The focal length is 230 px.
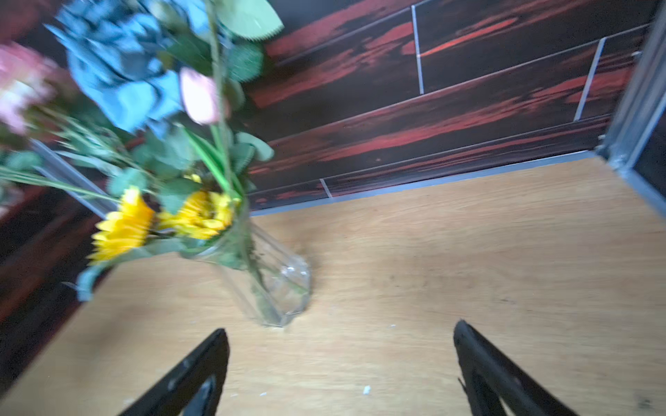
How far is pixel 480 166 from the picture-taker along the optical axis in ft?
1.436

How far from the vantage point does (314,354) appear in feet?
1.043

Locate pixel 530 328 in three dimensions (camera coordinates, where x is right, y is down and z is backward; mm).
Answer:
(212, 125, -254)

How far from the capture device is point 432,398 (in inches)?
9.64

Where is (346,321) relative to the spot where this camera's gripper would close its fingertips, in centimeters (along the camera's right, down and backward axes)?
(1.2, 10.3, -23.8)

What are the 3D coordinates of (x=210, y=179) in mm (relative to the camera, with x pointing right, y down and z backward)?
(-146, -29, -267)

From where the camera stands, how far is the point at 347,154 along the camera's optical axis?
0.467 metres

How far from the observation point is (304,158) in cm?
49.3

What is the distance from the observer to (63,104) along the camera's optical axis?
0.774 ft

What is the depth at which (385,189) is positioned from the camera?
48.7 centimetres

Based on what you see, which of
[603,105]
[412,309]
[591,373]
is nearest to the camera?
[591,373]

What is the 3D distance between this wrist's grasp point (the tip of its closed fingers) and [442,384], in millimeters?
230

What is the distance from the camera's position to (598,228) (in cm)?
29.9

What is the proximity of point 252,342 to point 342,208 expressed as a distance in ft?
0.908

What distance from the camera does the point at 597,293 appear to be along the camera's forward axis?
0.254 metres

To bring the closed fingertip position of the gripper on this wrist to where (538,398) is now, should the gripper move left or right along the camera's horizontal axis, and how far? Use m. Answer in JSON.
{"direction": "right", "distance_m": 0.052}

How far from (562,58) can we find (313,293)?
0.474 metres

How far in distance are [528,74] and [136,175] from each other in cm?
52.3

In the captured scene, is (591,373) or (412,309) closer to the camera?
(591,373)

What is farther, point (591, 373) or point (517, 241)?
point (517, 241)

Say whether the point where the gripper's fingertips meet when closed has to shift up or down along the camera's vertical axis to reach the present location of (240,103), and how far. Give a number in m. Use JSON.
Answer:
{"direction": "up", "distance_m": 0.152}

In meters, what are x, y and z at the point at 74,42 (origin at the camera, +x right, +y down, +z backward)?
(-0.222, -0.129, -0.196)

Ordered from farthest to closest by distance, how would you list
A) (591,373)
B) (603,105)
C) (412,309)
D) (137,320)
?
(137,320)
(603,105)
(412,309)
(591,373)

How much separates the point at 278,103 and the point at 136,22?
0.225m

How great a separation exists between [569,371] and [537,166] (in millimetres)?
299

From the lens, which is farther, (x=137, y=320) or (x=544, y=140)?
(x=137, y=320)

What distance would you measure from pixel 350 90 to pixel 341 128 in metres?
0.068
